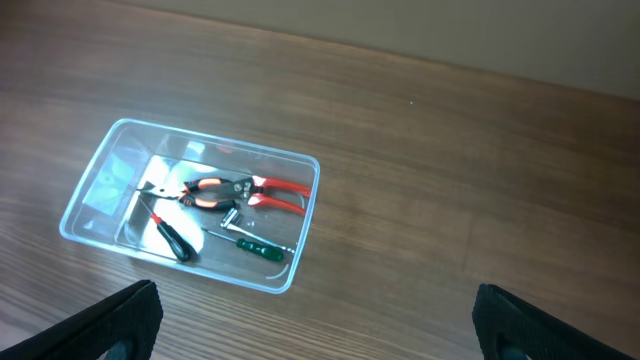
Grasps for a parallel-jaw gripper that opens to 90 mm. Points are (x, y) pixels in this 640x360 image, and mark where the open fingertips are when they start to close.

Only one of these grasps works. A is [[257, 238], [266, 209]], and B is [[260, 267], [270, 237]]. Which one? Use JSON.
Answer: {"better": "B", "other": "misses"}

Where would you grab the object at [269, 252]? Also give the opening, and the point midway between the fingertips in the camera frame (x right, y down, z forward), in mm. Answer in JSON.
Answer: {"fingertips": [[255, 262], [266, 237]], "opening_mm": 41, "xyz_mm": [-85, 108, 493]}

